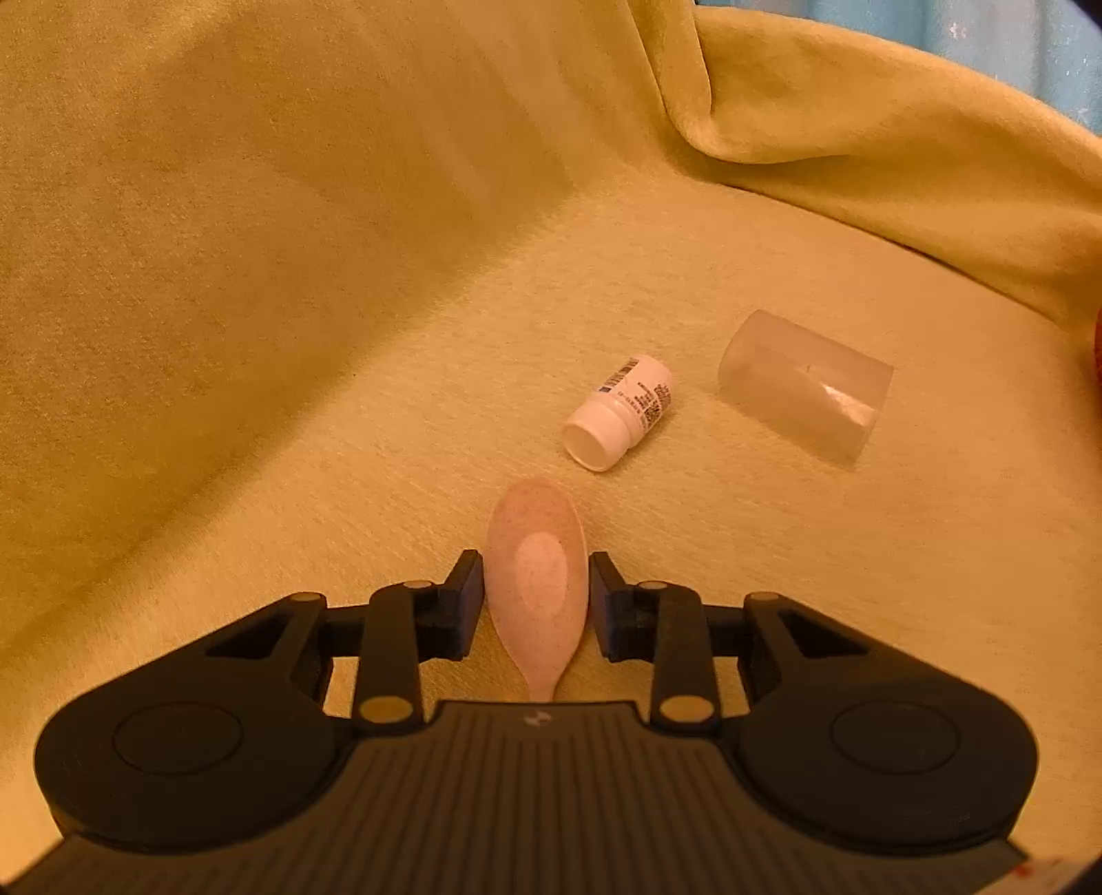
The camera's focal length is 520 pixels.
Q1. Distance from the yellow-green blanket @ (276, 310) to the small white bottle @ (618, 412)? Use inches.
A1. Estimated: 6.0 inches.

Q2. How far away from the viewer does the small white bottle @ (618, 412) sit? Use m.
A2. Depth: 0.190 meters.

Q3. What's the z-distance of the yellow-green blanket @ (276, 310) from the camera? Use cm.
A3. The yellow-green blanket @ (276, 310) sits about 20.3 centimeters away.

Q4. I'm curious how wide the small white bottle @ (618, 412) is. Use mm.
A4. 26 millimeters, roughly.

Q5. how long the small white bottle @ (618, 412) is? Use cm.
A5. I'd say 5.2 centimeters.

